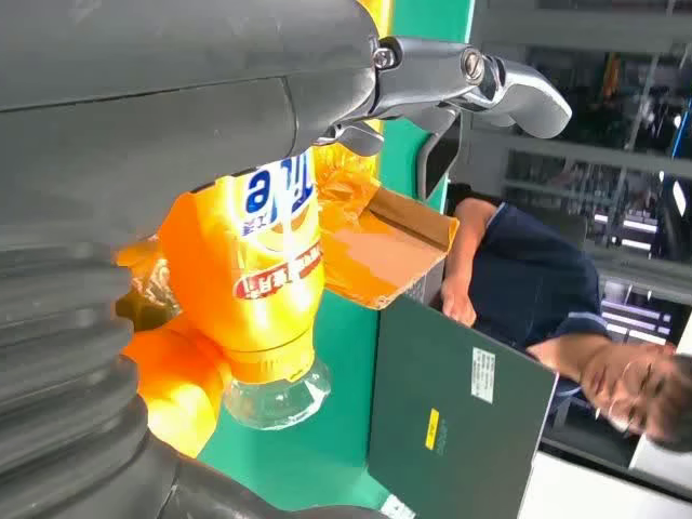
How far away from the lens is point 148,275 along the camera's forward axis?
0.946 ft

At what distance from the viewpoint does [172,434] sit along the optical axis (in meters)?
0.24

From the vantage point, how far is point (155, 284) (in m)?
0.29

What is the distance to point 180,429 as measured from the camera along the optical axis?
0.24 m

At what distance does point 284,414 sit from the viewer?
264 millimetres

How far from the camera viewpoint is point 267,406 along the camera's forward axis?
26.3cm
